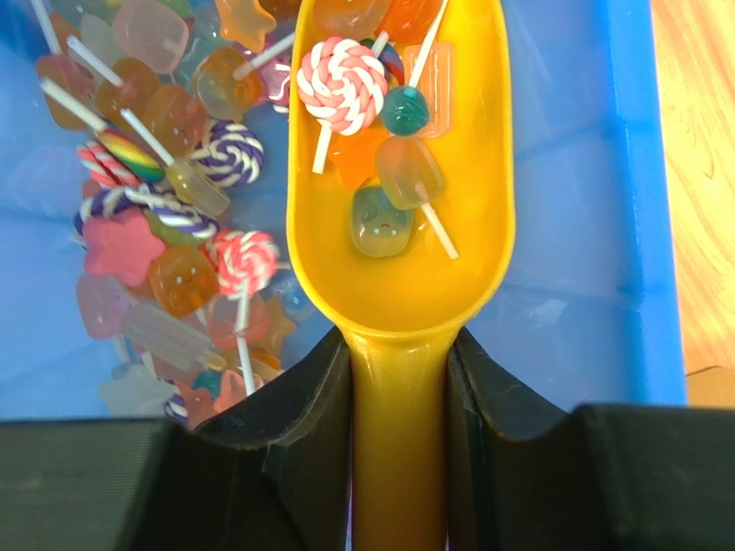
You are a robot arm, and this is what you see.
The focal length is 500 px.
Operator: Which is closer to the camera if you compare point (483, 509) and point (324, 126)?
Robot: In the comparison between point (483, 509) and point (324, 126), the closer to the camera is point (483, 509).
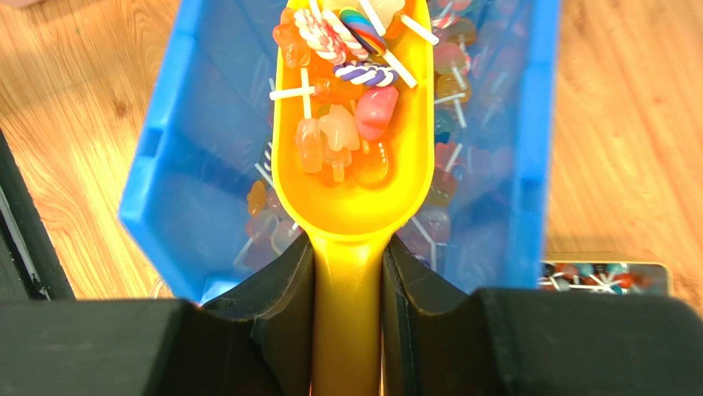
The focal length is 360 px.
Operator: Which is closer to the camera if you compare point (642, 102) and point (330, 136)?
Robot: In the comparison between point (642, 102) and point (330, 136), the closer to the camera is point (330, 136).
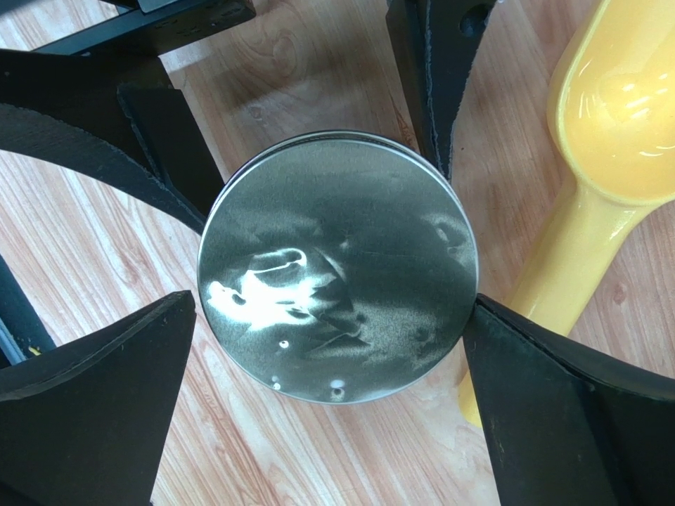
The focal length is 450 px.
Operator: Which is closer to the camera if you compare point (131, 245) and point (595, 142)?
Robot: In the comparison between point (131, 245) and point (595, 142), the closer to the camera is point (595, 142).
